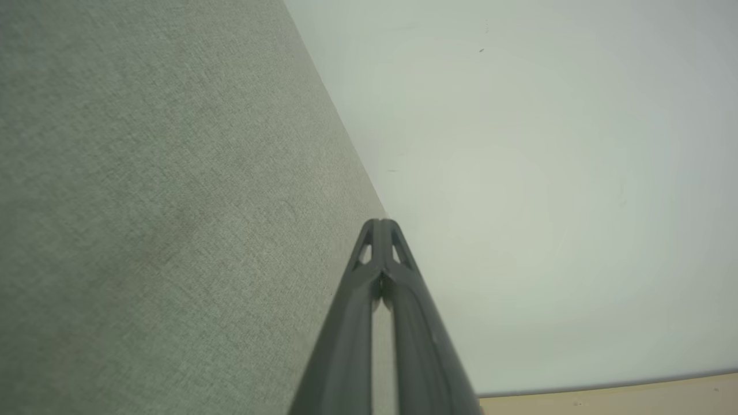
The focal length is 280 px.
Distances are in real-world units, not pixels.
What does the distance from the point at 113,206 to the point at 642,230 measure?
75.6 centimetres

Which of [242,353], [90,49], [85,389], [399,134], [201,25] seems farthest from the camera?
[399,134]

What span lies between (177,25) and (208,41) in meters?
0.026

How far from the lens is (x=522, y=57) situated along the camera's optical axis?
1.360 ft

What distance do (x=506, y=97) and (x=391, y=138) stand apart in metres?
0.200

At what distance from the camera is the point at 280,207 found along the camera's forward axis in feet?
0.759

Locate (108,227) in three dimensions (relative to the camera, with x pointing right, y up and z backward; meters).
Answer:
(-0.117, -0.004, -0.120)

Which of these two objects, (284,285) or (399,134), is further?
(399,134)

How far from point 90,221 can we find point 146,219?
0.022m

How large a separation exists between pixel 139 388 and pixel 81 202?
0.086 metres

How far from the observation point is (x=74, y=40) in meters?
0.121

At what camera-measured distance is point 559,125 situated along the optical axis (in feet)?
1.467

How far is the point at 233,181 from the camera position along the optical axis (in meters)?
0.191

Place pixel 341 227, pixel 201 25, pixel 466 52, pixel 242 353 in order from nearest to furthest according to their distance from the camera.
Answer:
1. pixel 242 353
2. pixel 201 25
3. pixel 341 227
4. pixel 466 52

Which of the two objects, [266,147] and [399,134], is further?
[399,134]

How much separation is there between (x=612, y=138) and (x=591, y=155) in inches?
1.48

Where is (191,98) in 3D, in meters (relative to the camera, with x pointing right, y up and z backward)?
(-0.114, 0.078, -0.175)

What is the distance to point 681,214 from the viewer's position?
1.600ft

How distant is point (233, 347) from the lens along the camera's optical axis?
16.5 centimetres

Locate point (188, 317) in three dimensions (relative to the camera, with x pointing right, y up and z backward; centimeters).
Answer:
(-9.6, -5.3, -14.5)

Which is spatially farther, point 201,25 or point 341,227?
point 341,227

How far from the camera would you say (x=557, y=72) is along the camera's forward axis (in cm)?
41.3

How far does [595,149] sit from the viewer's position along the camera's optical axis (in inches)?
17.91
